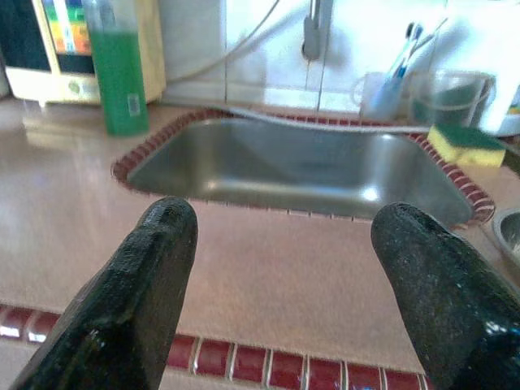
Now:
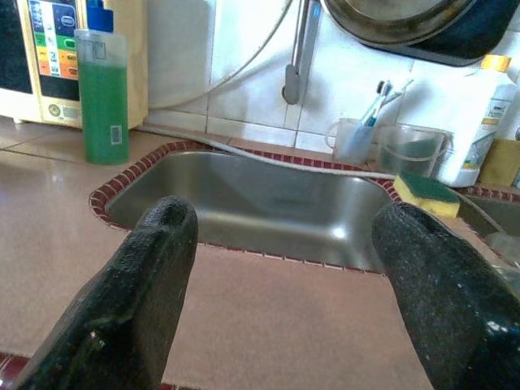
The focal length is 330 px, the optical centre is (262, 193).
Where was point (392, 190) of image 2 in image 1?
[427, 144]
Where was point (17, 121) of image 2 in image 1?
[42, 104]
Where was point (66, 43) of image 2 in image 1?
[77, 16]
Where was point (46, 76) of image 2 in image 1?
[63, 54]
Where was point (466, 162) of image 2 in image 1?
[512, 106]
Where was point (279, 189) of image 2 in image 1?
[305, 153]
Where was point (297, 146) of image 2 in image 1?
[322, 106]
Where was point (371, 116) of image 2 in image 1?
[400, 66]
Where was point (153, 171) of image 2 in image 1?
[174, 141]
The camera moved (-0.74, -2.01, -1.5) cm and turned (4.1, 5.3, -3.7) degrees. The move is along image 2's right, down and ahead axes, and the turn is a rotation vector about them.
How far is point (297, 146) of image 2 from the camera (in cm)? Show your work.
Same point in image 1: (322, 106)
Lens distortion: small
Without the rotation = (322, 106) rotated by (-4.1, -5.3, 3.7) degrees = (295, 135)
Shift in y = 135 - 146 = -11 px
Pixels from centre = 135 - 193 = -58 px
Depth = (focal length × move down - pixels from centre × move ahead) / shift = (330 × (-2.01) - (-58) × (-1.5)) / (-11) = (-663.3 - 87) / (-11) = -750.3 / (-11) = 68.2 cm
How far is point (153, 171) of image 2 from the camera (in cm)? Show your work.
Same point in image 1: (174, 141)
Lens distortion: small
Without the rotation = (174, 141) rotated by (-4.1, -5.3, 3.7) degrees = (144, 157)
Shift in y = 157 - 171 = -14 px
Pixels from centre = 157 - 193 = -36 px
Depth = (focal length × move down - pixels from centre × move ahead) / shift = (330 × (-2.01) - (-36) × (-1.5)) / (-14) = (-663.3 - 54) / (-14) = -717.3 / (-14) = 51.2 cm
